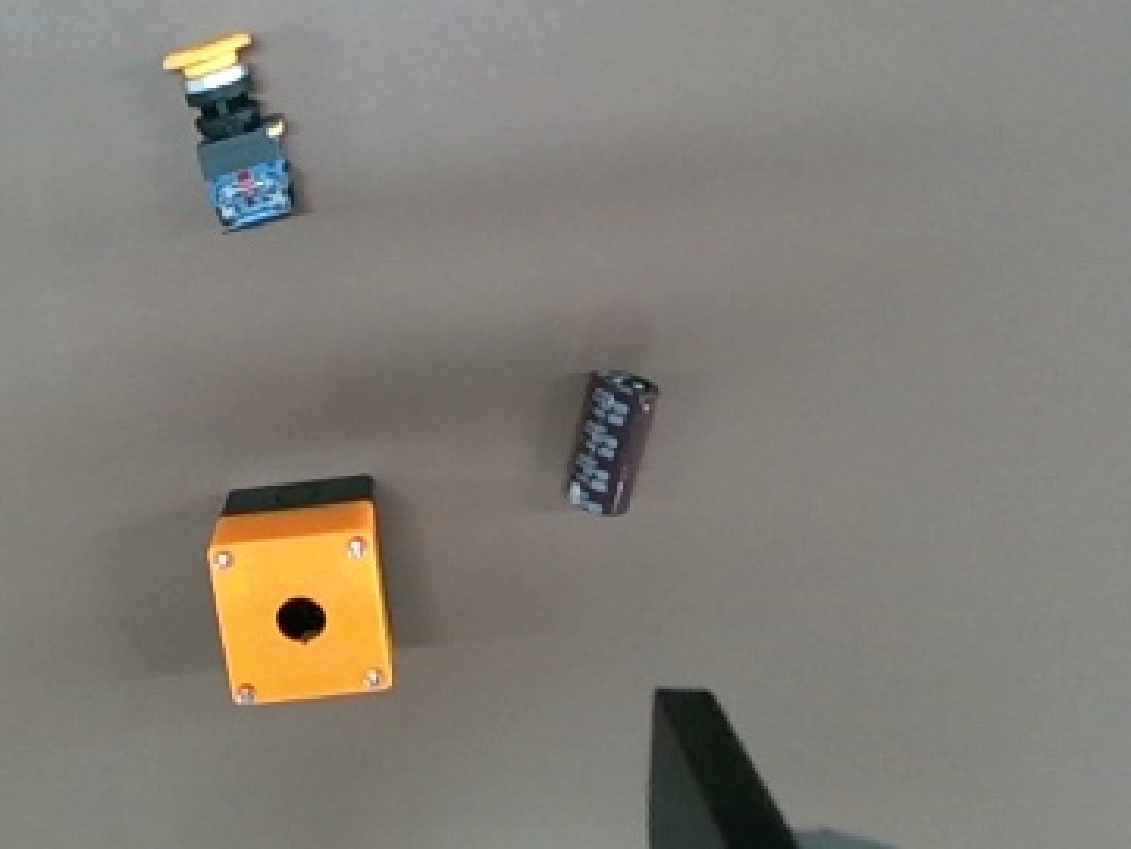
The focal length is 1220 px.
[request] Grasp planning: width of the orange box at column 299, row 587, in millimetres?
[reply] That'd be about 71 mm.
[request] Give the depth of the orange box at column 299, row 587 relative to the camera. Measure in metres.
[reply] 0.530 m, roughly.
